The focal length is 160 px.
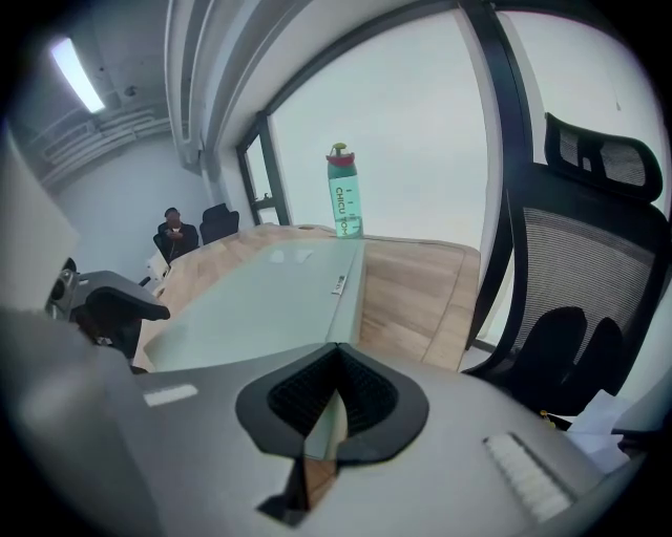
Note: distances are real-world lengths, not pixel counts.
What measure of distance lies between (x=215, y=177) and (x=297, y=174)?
6.530 ft

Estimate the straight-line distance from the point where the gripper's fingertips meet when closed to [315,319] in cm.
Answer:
3.9

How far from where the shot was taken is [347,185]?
0.357 metres

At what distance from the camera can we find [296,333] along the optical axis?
134 mm

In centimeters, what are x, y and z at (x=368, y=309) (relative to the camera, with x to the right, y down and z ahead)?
(4.4, 6.6, 22.6)

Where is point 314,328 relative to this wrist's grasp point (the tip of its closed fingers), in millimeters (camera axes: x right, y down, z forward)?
(-14, 4, 29)

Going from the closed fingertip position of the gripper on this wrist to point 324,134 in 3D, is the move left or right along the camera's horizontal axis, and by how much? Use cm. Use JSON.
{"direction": "left", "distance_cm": 7.6}

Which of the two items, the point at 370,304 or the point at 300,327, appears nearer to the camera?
the point at 300,327

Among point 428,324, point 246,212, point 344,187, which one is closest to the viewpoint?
point 428,324

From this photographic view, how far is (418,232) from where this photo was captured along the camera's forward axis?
2.373 feet

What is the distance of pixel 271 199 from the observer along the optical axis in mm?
1624

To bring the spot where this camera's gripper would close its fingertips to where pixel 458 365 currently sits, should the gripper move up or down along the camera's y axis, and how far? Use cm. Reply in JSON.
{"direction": "down", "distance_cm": 5.3}

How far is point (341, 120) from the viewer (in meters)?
0.710

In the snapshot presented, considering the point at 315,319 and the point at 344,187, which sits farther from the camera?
the point at 344,187

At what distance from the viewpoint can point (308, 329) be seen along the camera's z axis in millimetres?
136

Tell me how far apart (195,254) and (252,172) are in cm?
157.2

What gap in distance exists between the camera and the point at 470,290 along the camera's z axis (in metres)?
0.216

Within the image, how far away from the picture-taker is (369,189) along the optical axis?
2.680 feet

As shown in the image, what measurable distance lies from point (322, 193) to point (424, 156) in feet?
2.393

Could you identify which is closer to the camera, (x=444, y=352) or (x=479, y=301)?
(x=444, y=352)

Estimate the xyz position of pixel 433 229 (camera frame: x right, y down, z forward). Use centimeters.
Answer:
(44.4, -17.0, 66.3)

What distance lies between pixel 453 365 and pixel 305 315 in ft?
0.540

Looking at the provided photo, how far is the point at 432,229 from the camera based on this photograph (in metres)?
0.666

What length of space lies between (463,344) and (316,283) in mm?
191

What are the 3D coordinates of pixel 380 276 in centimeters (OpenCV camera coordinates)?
(8.2, 2.1, 29.7)

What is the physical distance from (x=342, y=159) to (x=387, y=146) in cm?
49.7

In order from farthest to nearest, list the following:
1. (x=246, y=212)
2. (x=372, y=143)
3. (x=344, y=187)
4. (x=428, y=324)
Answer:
1. (x=246, y=212)
2. (x=372, y=143)
3. (x=344, y=187)
4. (x=428, y=324)
